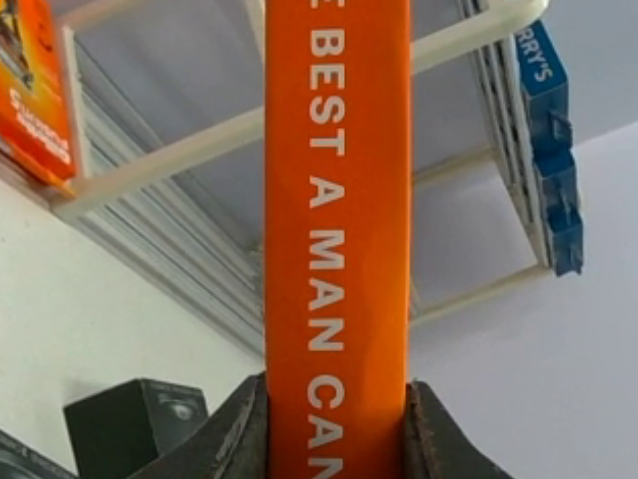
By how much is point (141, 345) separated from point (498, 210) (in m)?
0.545

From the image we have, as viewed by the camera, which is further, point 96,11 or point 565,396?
point 565,396

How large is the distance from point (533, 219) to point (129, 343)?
0.441 meters

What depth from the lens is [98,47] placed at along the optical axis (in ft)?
2.398

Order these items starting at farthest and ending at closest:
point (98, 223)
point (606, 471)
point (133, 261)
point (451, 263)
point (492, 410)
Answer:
1. point (451, 263)
2. point (492, 410)
3. point (606, 471)
4. point (133, 261)
5. point (98, 223)

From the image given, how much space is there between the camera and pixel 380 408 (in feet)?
0.416

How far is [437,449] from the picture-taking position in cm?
10.3

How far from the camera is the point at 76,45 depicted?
2.300ft

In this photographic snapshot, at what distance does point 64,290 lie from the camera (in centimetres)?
57.0

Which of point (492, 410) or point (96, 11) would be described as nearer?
point (96, 11)

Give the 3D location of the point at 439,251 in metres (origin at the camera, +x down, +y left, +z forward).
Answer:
(0.016, -0.156, 1.030)

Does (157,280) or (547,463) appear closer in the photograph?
(157,280)

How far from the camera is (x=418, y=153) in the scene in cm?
99.2

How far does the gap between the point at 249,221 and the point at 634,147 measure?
0.504 meters

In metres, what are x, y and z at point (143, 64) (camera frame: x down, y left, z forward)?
(-0.161, 0.161, 0.766)

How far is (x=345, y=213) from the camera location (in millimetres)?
133

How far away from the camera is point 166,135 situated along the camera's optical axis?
85.0 centimetres

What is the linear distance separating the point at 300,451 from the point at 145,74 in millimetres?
693

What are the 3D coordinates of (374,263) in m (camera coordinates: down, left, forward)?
(0.004, -0.009, 0.132)

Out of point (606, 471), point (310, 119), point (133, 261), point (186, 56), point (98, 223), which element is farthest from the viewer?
point (606, 471)

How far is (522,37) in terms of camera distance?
2.068ft

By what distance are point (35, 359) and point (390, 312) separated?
1.373 feet

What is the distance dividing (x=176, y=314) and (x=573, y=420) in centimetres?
47.1
